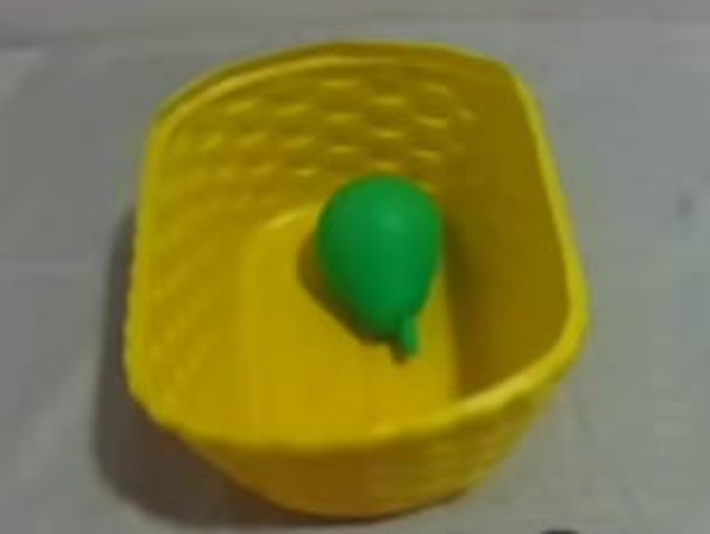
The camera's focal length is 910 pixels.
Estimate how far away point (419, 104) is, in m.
0.486
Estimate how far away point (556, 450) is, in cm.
46.4
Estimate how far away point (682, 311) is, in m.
0.510
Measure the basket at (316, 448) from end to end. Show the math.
True size ~ 19.6 cm
Opposite edges: (132, 279), (581, 279)
Size in pixels = 581 - 132 = 449 px
